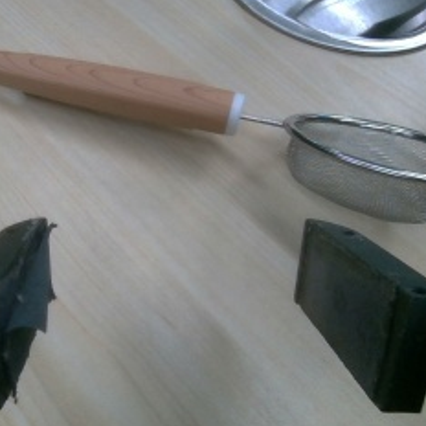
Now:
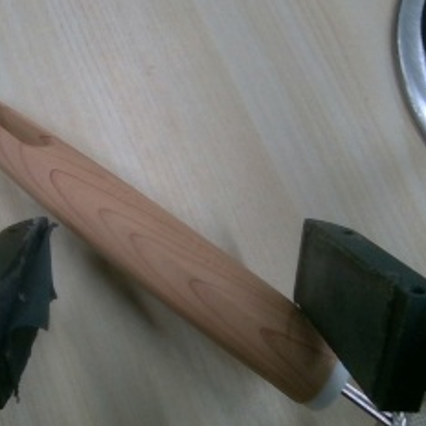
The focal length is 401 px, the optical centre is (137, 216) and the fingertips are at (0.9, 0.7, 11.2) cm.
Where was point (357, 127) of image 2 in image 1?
[215, 23]
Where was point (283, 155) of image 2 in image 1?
[176, 46]
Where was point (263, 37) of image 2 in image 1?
out of view
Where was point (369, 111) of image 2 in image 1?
[219, 13]
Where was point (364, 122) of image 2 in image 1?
[218, 19]
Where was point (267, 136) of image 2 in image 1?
[161, 39]
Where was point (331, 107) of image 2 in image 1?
[194, 16]
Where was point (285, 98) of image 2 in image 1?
[164, 18]
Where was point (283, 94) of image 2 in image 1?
[162, 17]
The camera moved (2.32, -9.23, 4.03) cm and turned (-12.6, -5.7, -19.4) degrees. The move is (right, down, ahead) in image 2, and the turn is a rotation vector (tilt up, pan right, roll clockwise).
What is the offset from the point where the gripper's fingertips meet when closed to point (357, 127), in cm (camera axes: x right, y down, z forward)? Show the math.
Same point in image 1: (215, 23)
Lens distortion: small
Without the rotation = (215, 23) rotated by (12.6, 5.7, 19.4) degrees = (359, -55)
Disparity in y = -55 - 127 = -182 px
Pixels from centre = -55 - 216 = -271 px
Depth = (focal length · move down - pixels from centre · move ahead) / disparity = (401 · (-9.23) - (-271) · 4.03) / (-182) = (-3701.23 - (-1092.13)) / (-182) = -2609.1 / (-182) = 14.3 cm
Right of the camera = (x - centre x) · depth / focal length = (357 - 137) · 14.3 / 401 = 7.8 cm
Down from the camera = (y - centre y) · depth / focal length = (127 - 216) · 14.3 / 401 = -3.2 cm
Offset = (right, down, depth) - fingertips = (7.8, -3.2, 14.3) - (0.9, 0.7, 11.2) = (6.9, -3.9, 3.1) cm
Would closing now pinch that exact spot? no
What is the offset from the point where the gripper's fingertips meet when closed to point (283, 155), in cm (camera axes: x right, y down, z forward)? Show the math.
Same point in image 1: (176, 46)
Lens distortion: small
Without the rotation = (176, 46) rotated by (12.6, 5.7, 19.4) degrees = (303, -40)
Disparity in y = -40 - 155 = -195 px
Pixels from centre = -40 - 216 = -256 px
Depth = (focal length · move down - pixels from centre · move ahead) / disparity = (401 · (-9.23) - (-256) · 4.03) / (-195) = (-3701.23 - (-1031.68)) / (-195) = -2669.55 / (-195) = 13.7 cm
Right of the camera = (x - centre x) · depth / focal length = (283 - 137) · 13.7 / 401 = 5.0 cm
Down from the camera = (y - centre y) · depth / focal length = (155 - 216) · 13.7 / 401 = -2.1 cm
Offset = (right, down, depth) - fingertips = (5.0, -2.1, 13.7) - (0.9, 0.7, 11.2) = (4.1, -2.8, 2.5) cm
Would closing now pinch that exact spot? no
